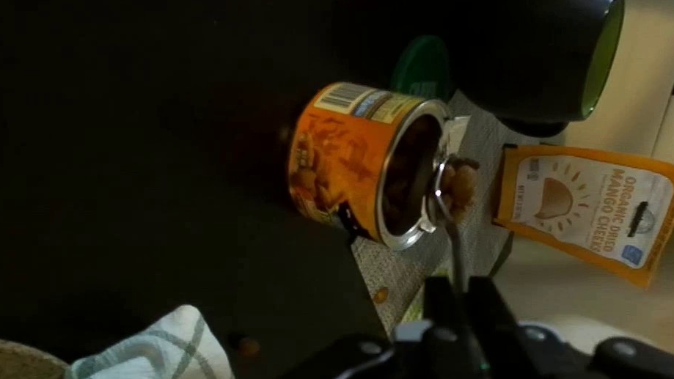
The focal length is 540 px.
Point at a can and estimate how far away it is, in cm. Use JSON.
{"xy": [370, 136], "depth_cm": 27.1}
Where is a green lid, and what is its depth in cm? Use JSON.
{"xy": [422, 78], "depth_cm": 38.6}
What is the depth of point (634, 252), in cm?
57.9
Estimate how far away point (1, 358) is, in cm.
18.8
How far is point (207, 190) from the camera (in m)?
0.257
